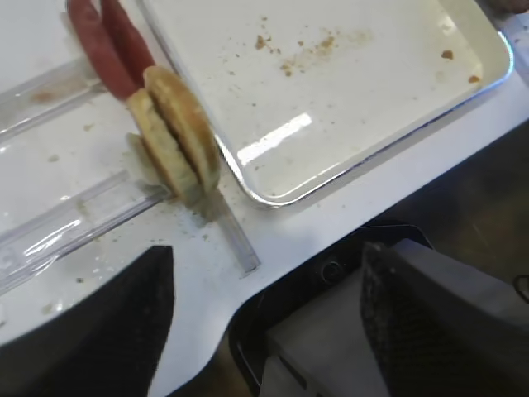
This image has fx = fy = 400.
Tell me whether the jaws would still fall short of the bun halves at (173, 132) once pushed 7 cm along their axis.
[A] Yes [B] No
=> [A]
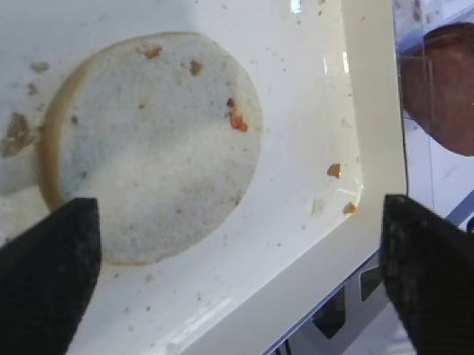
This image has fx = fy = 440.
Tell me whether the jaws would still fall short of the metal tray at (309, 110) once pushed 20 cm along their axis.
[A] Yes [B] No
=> [B]
